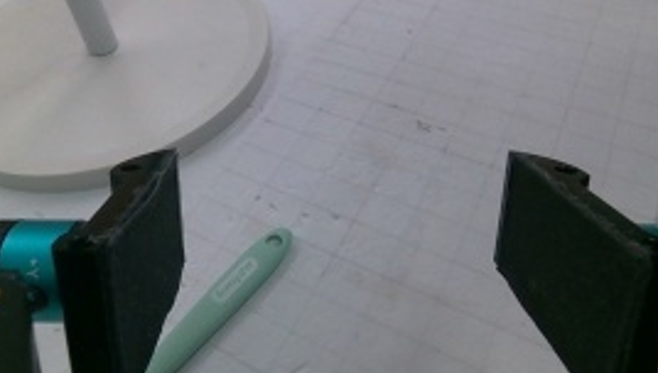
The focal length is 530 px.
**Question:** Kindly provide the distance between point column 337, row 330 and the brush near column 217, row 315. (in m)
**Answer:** 0.05 metres.

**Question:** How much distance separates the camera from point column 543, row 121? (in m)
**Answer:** 0.28 metres.

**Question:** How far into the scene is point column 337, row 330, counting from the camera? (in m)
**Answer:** 0.22 metres.

